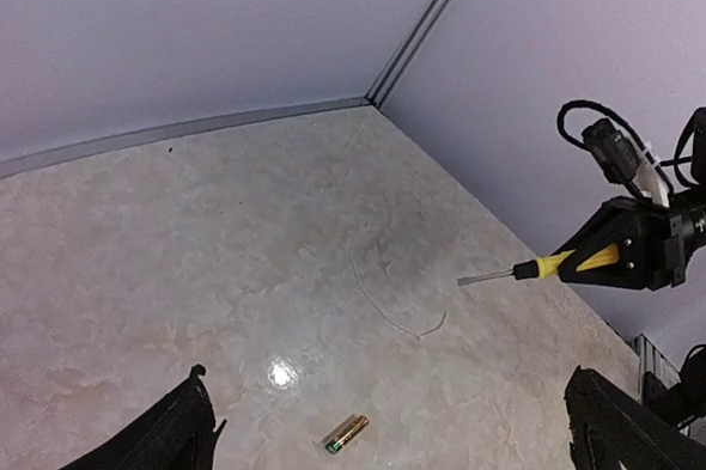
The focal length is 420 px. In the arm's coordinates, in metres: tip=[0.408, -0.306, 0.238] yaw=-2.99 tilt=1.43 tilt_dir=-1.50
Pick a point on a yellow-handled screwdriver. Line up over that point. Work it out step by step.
Yellow-handled screwdriver: pixel (543, 267)
Spot straight below the gripper: below the image
Offset right in the image ≈ 0.178 m
Offset up in the image ≈ 0.178 m
Image right, in the arm's axes = (cos(yaw), sin(yaw)) = (cos(-2.99), sin(-2.99)) = (-0.989, -0.151)
Image up, in the arm's axes = (-sin(yaw), cos(yaw)) = (0.151, -0.989)
Move = offset right × image right + offset up × image up = 0.178 × (-0.989, -0.151) + 0.178 × (0.151, -0.989) = (-0.149, -0.203) m
New position = tip + move = (0.408, -0.306) + (-0.149, -0.203) = (0.259, -0.509) m
Distance to move = √((-0.149)² + (-0.203)²) = 0.252 m
Lined up before the move (within 0.02 m)? 0.252 ≥ 0.02, so no
